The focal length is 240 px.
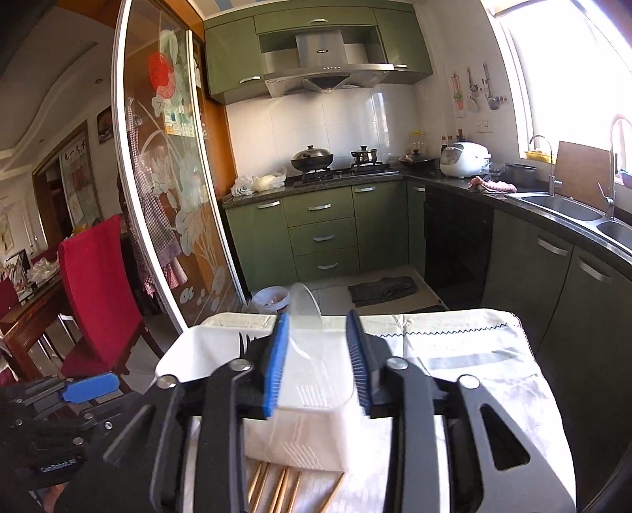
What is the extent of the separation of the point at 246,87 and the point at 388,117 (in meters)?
1.23

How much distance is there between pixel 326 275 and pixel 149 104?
1.59m

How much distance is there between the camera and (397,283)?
5.656 feet

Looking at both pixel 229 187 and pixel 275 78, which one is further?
pixel 229 187

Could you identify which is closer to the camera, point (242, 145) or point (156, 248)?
point (156, 248)

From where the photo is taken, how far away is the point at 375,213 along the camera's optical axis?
1.64m

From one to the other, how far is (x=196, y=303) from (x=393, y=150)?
196.2cm

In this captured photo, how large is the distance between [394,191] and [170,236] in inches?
54.87

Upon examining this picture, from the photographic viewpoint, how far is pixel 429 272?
1.47m

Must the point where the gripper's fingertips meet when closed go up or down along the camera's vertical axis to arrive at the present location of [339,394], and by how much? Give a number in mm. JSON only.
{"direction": "down", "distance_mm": 34}

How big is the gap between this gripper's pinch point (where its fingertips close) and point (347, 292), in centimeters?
168.0

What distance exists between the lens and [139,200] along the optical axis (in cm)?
69.6

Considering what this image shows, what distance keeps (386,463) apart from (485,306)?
1002 millimetres

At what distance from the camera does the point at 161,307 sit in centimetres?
184.1

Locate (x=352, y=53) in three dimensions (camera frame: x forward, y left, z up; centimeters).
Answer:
(155.6, -34.5, 184.9)

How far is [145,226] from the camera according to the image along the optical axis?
714 mm

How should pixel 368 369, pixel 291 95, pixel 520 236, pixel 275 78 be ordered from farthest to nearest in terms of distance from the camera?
pixel 291 95 > pixel 275 78 > pixel 520 236 > pixel 368 369

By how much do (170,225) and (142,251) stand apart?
243 millimetres

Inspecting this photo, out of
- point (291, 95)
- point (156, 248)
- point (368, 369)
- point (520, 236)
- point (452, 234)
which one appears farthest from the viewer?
point (291, 95)

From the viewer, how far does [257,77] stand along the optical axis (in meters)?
1.32

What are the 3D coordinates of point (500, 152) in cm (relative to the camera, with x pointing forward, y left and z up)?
(108.3, -117.2, 68.2)

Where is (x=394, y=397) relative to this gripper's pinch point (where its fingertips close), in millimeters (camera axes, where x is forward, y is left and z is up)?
(-65, -24, -7)

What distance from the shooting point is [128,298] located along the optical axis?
0.94m

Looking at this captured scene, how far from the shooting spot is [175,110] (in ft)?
3.12

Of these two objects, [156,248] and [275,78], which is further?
[275,78]

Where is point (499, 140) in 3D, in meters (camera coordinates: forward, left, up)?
(1.058, -1.164, 0.756)

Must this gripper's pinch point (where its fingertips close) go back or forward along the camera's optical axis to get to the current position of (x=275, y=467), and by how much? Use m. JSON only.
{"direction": "forward", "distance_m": 0.056}
